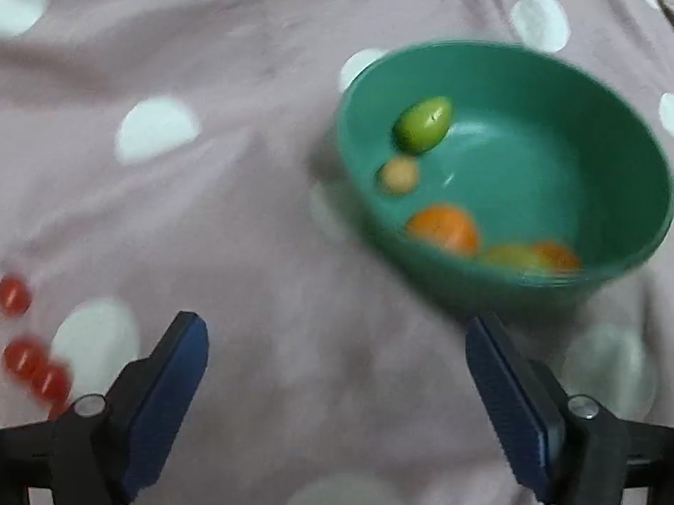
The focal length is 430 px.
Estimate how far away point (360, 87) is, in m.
0.259
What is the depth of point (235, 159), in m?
0.301
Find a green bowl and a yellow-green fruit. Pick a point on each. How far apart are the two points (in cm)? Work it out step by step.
Green bowl: pixel (543, 152), depth ≈ 31.6 cm
Yellow-green fruit: pixel (425, 123), depth ≈ 30.4 cm
Offset in the image plane ≈ 10.1 cm
Depth offset = 31.6 - 30.4 = 1.2 cm
Straight-line distance = √(offset in the image plane² + depth offset²) = √(10.1² + 1.2²) = 10.2 cm
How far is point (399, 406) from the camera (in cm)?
19.0
